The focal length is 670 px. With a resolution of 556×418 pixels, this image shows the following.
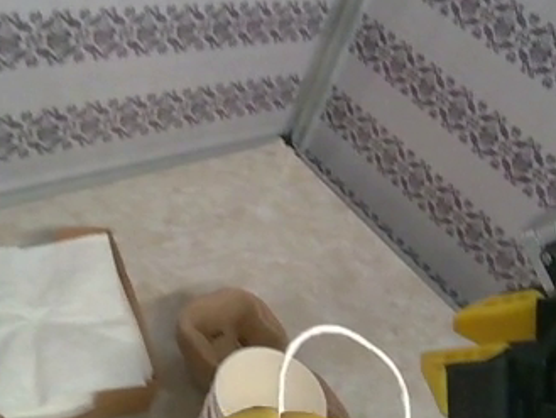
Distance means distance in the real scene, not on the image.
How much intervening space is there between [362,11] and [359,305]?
451 mm

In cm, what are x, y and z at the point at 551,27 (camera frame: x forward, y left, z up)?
(80.7, -33.4, 22.1)

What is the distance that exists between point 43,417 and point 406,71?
681 mm

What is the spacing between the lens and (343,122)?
1.105m

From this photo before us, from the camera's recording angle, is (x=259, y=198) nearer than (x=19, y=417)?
No

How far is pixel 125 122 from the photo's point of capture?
0.916m

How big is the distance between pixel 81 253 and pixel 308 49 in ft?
1.696

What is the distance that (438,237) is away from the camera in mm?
1013

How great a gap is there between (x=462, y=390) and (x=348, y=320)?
0.471 m

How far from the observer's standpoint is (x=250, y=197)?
983 mm

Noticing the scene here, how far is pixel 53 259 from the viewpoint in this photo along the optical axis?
0.726 m

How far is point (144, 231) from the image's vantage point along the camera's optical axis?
862 millimetres

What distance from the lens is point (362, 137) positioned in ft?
3.543

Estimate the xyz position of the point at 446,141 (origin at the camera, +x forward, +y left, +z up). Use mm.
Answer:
(962, -244, 98)

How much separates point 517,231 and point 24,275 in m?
0.633

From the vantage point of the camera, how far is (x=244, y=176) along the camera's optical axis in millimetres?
1013

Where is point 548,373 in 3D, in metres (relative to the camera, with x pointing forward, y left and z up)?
(0.365, -0.148, -0.090)

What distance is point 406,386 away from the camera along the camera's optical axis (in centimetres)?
80.5

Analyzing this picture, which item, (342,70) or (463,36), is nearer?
(463,36)

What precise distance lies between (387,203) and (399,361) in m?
0.313

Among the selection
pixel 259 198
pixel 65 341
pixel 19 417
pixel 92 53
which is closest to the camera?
pixel 19 417

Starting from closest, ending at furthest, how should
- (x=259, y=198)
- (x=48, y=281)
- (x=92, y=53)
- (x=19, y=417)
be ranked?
(x=19, y=417) < (x=48, y=281) < (x=92, y=53) < (x=259, y=198)

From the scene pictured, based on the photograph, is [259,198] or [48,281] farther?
[259,198]
